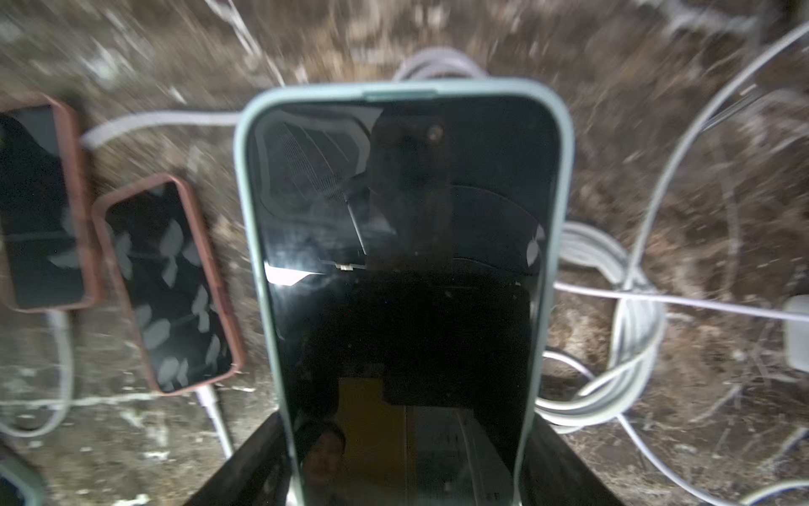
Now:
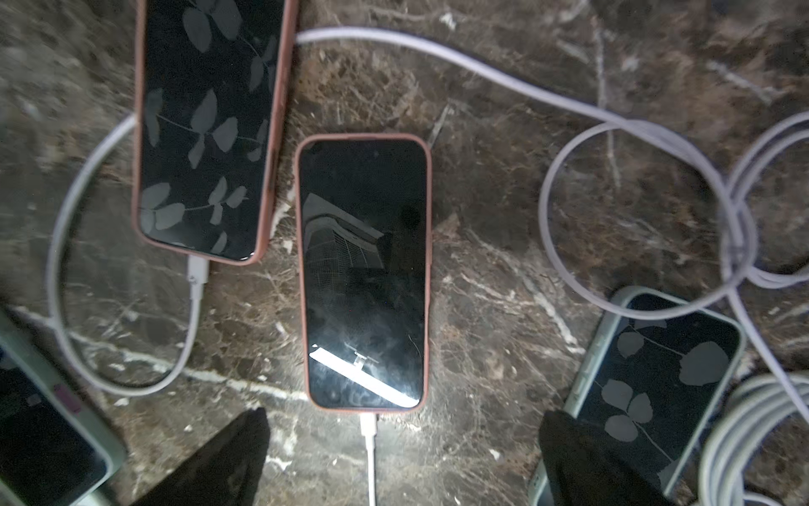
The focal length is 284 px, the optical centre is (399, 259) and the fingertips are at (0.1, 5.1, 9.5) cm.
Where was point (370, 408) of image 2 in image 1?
[203, 381]
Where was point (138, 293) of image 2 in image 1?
[28, 353]
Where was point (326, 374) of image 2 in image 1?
[170, 368]
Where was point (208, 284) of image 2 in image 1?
[73, 329]
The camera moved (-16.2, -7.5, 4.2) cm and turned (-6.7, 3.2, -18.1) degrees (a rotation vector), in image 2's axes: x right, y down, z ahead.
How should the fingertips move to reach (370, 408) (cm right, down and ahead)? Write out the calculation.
Same point in image 1: (203, 381)
Lens distortion: small
With the camera's turn undone = (203, 381) rotated by (6.7, -3.2, 18.1) degrees = (161, 279)
Parallax in x = 161 − 370 = -209 px
Pixels from centre = 161 − 399 = -238 px
Depth = (focal length × move right − pixels from centre × move ahead) / parallax = (284 × (-16.2) − (-238) × 4.2) / (-209) = (-4600.8 − (-999.6)) / (-209) = -3601.2 / (-209) = 17.2 cm
Right of the camera ≈ -1.8 cm
Down from the camera ≈ 8.4 cm
From the fingertips = (right, down, depth) − fingertips = (-1.8, 8.4, 17.2) − (0.1, 5.1, 9.5) = (-1.9, 3.3, 7.7) cm
Would closing now pinch that exact spot? no
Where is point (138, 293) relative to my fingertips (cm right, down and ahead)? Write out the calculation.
Same point in image 1: (28, 353)
Lens distortion: small
With the camera's turn undone = (28, 353) rotated by (6.7, -3.2, 18.1) degrees = (-22, 195)
Parallax in x = -22 − 138 = -160 px
Pixels from centre = -22 − 399 = -421 px
Depth = (focal length × move right − pixels from centre × move ahead) / parallax = (284 × (-16.2) − (-421) × 4.2) / (-160) = (-4600.8 − (-1768.2)) / (-160) = -2832.6 / (-160) = 17.7 cm
Right of the camera = (x − centre x) × depth / focal length = (138 − 399) × 17.7 / 284 = -16.3 cm
Down from the camera = (y − centre y) × depth / focal length = (293 − 259) × 17.7 / 284 = 2.1 cm
From the fingertips = (right, down, depth) − fingertips = (-16.3, 2.1, 17.7) − (0.1, 5.1, 9.5) = (-16.4, -3.0, 8.2) cm
Would closing now pinch that exact spot? no
